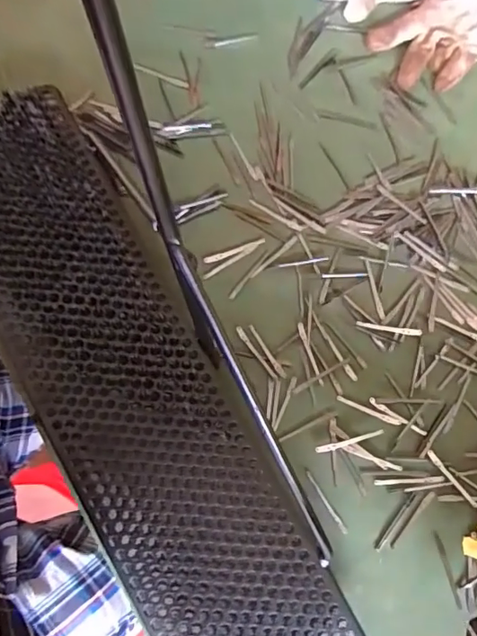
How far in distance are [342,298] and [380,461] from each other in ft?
0.57

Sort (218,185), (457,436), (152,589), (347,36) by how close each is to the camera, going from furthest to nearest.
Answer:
(347,36) > (218,185) > (457,436) > (152,589)

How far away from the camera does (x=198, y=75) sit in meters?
0.65

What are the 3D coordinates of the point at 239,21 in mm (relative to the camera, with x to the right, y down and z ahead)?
(8, -344, 684)

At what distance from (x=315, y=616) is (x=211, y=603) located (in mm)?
82

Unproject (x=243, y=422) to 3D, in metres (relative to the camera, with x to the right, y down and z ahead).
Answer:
(0.005, 0.088, 0.411)

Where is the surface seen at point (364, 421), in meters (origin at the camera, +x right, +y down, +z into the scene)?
(0.124, 0.102, 0.472)

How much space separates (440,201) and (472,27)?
234 mm

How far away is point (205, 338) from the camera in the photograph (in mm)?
441

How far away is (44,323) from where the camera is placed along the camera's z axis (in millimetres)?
459

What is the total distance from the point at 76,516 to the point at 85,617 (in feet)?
0.36

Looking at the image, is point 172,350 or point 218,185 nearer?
point 172,350

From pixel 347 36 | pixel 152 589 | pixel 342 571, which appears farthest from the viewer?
pixel 347 36

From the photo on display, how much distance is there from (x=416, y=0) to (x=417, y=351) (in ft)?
1.43

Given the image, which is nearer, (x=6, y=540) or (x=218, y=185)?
(x=6, y=540)

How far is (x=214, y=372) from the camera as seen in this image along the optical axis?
431 millimetres

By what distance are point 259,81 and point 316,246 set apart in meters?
0.21

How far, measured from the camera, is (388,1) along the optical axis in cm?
66.1

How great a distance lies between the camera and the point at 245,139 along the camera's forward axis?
23.79 inches

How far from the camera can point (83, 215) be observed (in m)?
0.49

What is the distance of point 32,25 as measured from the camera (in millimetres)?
718

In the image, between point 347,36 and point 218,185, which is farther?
point 347,36

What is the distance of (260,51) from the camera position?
66.0cm
